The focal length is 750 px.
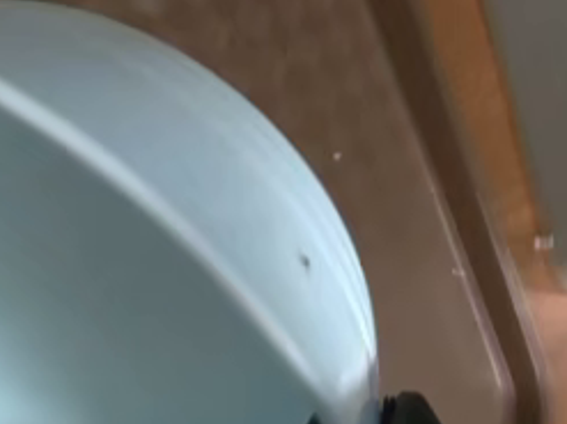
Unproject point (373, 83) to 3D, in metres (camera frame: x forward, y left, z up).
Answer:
(0.295, -0.037, 0.052)

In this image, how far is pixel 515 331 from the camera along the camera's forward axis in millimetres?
327

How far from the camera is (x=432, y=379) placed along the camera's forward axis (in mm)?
306

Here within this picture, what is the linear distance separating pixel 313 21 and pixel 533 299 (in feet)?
0.57

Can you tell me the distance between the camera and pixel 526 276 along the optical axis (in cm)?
35.1

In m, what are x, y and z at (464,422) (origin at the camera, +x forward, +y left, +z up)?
(0.316, -0.078, -0.090)

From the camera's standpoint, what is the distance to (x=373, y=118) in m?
0.29

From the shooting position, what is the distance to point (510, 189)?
0.35 m

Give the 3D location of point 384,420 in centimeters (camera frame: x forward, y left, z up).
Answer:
(8.6, -1.2, -2.4)

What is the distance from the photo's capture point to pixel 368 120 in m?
0.29

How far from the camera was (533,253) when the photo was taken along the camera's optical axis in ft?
1.16

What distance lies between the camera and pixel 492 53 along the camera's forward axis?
345mm

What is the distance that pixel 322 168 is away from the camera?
278 millimetres
